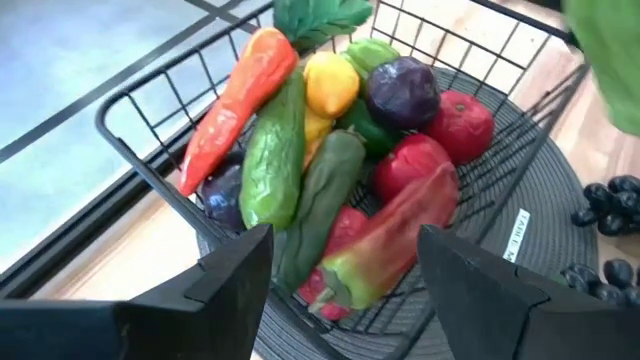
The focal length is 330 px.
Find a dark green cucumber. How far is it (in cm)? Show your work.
Pixel: (336, 164)
Edges: (279, 286), (353, 133)
Size in pixels = √((353 − 279)² + (286 − 133)²) = 170 px
Actual size ≈ 11.8 cm
Depth = focal length × actual size / size in pixels = 330 × 11.8 / 170 = 22.9 cm
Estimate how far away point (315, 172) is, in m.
0.22
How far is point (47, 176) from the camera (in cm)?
125.2
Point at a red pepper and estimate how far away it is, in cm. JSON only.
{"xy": [267, 61], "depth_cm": 23.2}
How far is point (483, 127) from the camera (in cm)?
27.7
